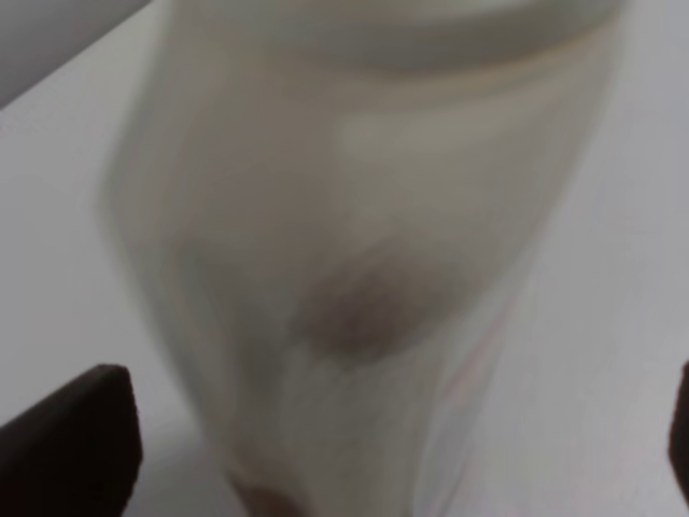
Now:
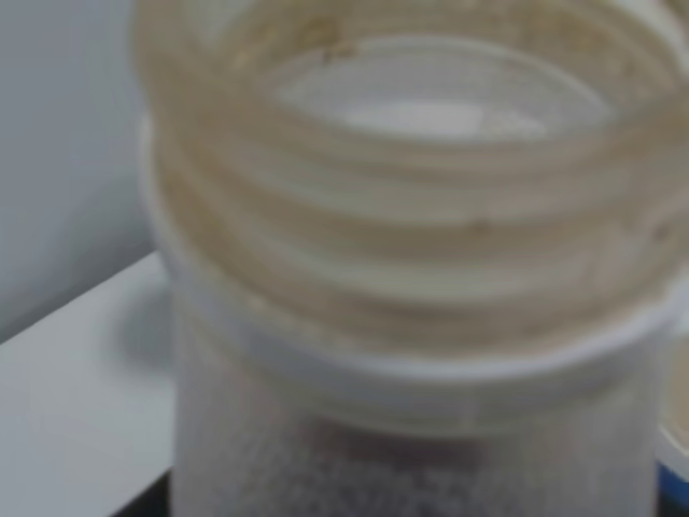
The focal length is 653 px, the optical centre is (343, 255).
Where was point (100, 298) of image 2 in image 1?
out of view
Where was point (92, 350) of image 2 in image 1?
out of view
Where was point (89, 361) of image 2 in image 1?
out of view
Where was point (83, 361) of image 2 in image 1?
out of view
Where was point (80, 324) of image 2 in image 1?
out of view
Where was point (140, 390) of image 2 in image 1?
out of view
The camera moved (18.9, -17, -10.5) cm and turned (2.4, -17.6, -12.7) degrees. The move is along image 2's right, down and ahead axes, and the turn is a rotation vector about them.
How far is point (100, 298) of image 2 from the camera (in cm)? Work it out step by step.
Match in image 1: out of view, so can't triangulate
Depth by eye ≈ 41.7 cm
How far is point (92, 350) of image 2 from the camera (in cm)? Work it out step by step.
Match in image 1: out of view, so can't triangulate
Depth by eye ≈ 38.8 cm
